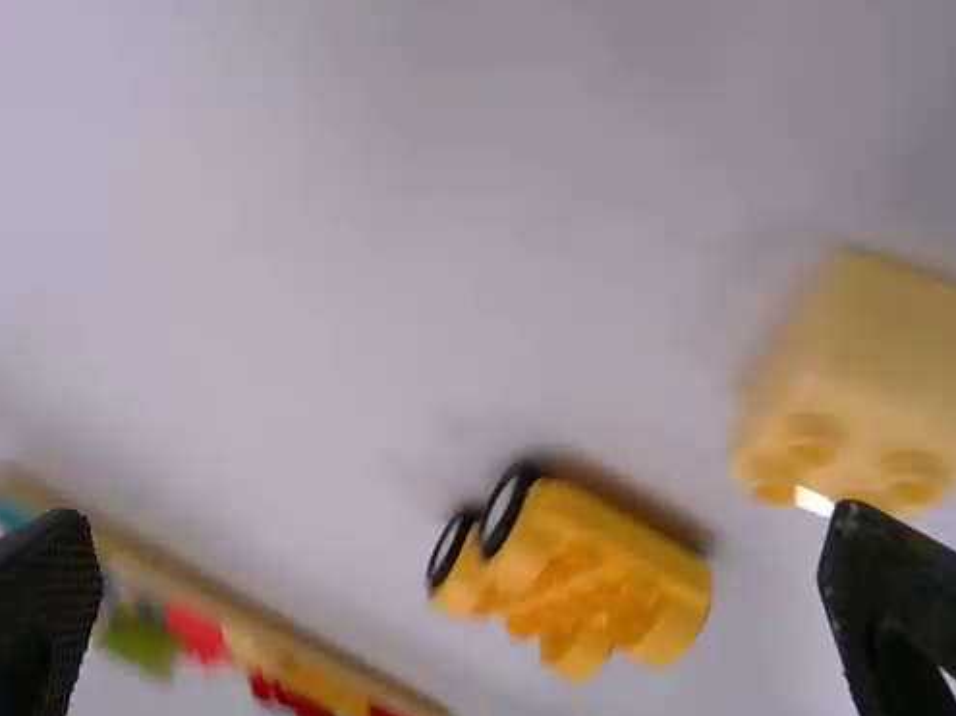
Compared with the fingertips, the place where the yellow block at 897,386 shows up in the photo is higher.
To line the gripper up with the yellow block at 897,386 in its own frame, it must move 0.7 cm up.
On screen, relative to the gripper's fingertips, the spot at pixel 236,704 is lower.
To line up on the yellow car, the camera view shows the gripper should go down.
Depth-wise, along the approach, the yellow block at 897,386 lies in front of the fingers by 2.5 cm.
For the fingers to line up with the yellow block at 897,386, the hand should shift 6.7 cm to the right.
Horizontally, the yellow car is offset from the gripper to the right.
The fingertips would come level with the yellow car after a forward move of 7.1 cm.
